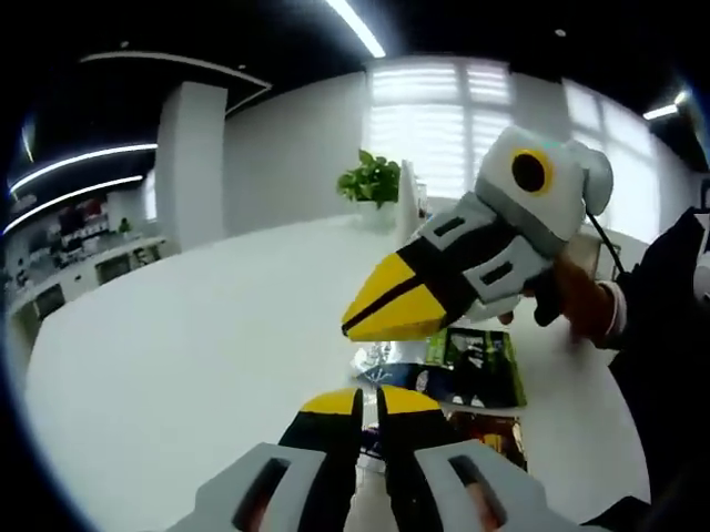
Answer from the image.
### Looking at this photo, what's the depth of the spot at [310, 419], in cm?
7.3

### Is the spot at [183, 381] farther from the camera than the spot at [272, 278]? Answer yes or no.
no

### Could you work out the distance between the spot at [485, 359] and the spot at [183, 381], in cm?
29.5

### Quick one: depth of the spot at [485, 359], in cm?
19.8

